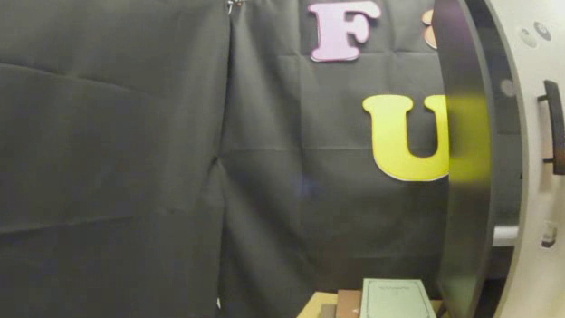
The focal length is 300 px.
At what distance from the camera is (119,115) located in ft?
2.302

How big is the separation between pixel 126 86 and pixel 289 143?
0.608 meters

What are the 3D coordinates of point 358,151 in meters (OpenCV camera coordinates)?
(0.264, -0.031, 0.987)

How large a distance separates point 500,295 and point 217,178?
105.2cm

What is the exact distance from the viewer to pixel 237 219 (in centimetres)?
107.4

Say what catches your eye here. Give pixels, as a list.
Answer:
- cabinet door (556, 160)

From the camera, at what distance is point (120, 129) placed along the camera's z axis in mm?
707

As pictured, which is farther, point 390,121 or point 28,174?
point 390,121

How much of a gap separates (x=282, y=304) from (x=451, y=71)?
3.575ft

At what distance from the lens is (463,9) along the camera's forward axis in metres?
0.433

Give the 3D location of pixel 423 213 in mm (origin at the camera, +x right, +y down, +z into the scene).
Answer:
(476, 198, 875)

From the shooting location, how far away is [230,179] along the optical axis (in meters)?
1.109

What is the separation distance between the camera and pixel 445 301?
57.0cm

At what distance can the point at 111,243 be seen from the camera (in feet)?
2.088

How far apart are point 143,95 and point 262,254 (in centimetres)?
76.7

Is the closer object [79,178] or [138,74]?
[79,178]

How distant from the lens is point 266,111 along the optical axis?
43.36 inches
